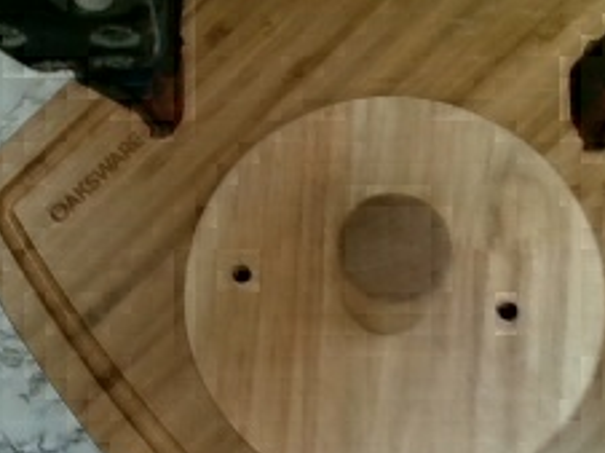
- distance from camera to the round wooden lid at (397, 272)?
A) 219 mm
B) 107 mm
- A
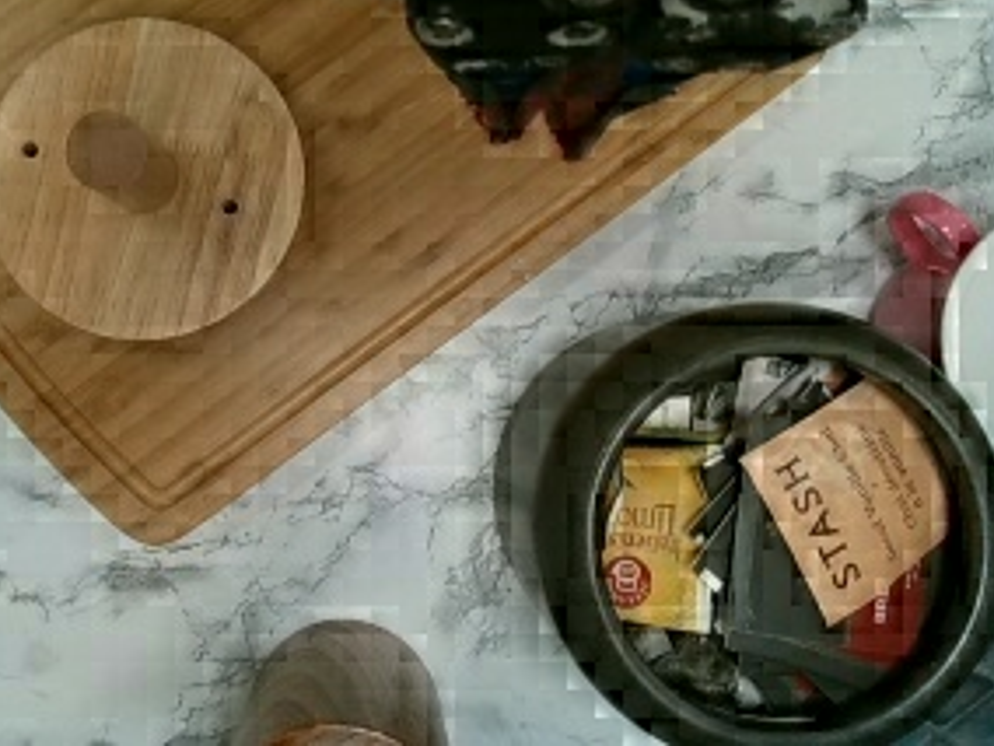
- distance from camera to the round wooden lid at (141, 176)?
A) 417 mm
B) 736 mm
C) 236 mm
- A
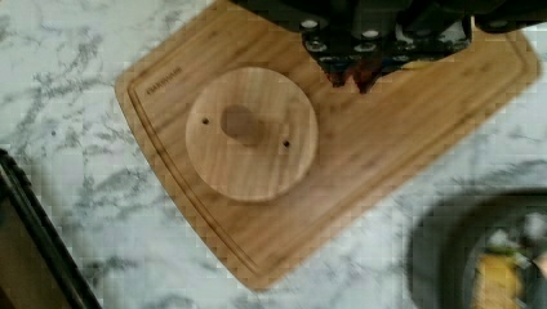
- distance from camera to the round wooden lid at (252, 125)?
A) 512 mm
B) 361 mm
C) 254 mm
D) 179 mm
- B
